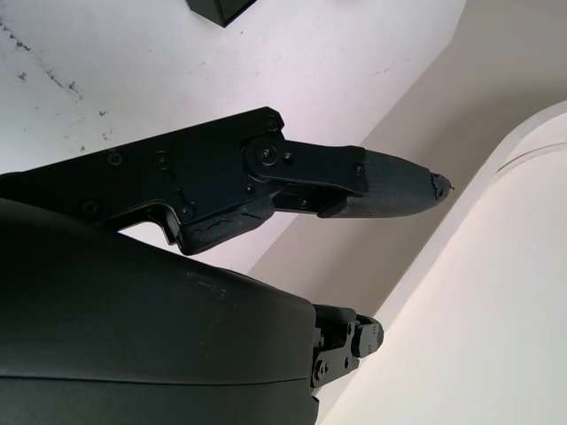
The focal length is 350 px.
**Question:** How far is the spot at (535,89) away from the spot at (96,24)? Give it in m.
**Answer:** 1.255

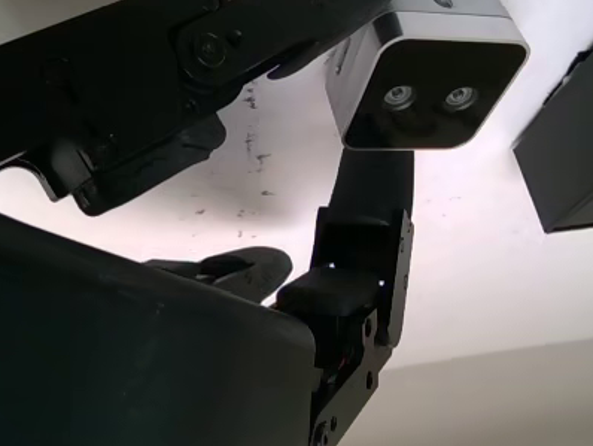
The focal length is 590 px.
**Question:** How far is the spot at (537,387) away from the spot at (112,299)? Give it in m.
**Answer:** 1.174

